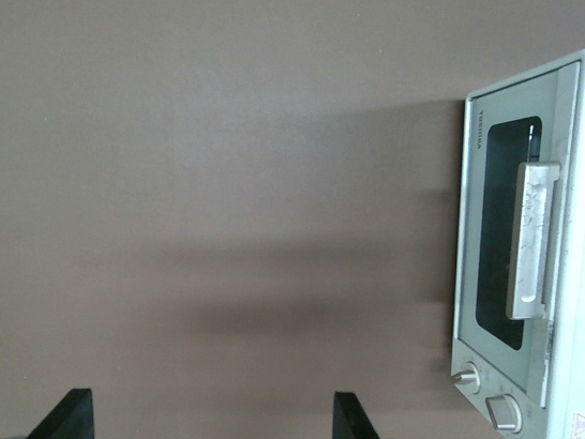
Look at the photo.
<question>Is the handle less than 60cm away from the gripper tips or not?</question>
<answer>yep</answer>
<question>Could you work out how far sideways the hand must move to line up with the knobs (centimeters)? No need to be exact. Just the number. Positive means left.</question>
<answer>-27</answer>
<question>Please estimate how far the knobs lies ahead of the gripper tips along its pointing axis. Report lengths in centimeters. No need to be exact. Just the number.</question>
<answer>31</answer>
